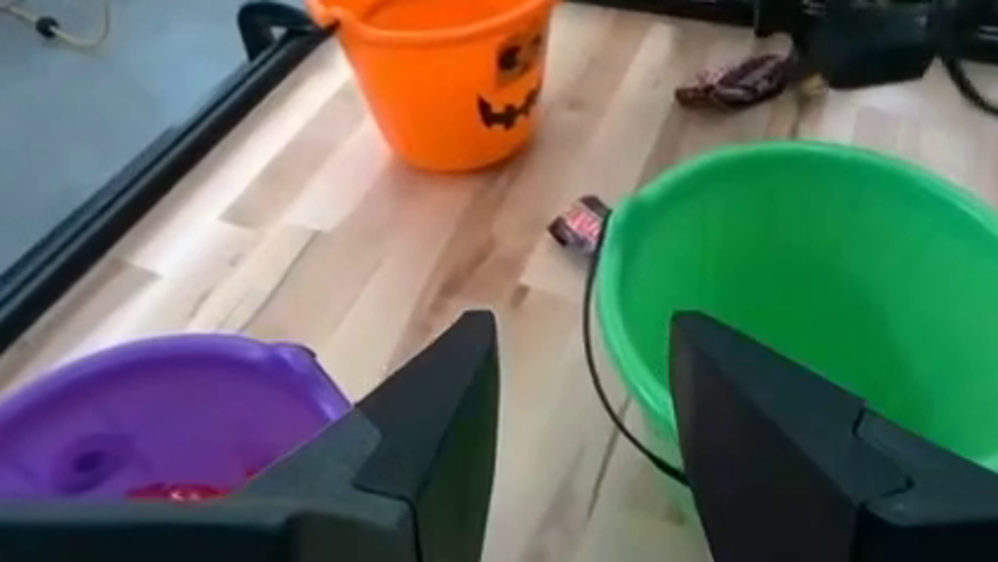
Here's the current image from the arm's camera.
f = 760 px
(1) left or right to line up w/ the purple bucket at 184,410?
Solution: left
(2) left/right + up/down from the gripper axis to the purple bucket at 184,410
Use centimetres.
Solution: 14.1 cm left, 12.0 cm down
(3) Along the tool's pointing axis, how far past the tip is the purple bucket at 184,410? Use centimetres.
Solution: ~15.5 cm
